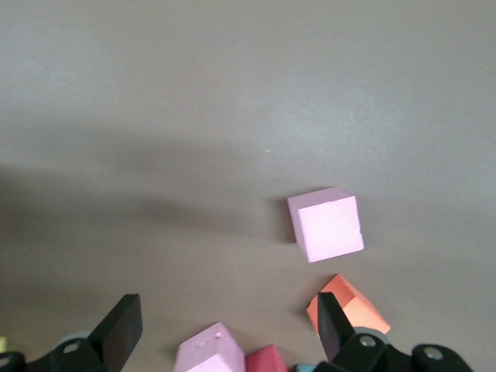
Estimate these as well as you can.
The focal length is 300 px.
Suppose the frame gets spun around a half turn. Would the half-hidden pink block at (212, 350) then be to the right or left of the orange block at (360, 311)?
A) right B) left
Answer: A
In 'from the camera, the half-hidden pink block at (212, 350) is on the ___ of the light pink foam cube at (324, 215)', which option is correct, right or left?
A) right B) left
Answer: B
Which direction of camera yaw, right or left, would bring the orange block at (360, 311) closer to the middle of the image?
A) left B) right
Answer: B
